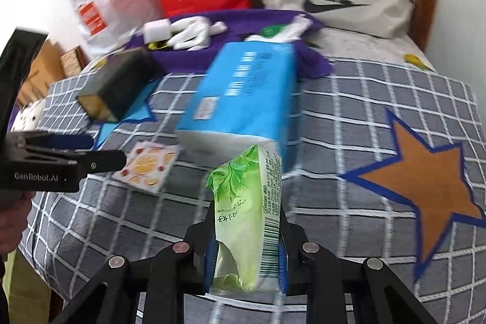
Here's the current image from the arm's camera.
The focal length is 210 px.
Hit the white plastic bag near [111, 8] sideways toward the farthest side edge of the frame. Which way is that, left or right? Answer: Right.
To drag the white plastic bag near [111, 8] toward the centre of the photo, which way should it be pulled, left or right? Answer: Right.
